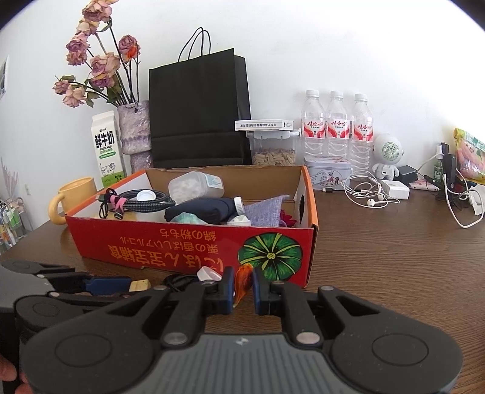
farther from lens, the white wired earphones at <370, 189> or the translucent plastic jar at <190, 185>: the white wired earphones
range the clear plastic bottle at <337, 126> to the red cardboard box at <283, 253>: 427 millimetres
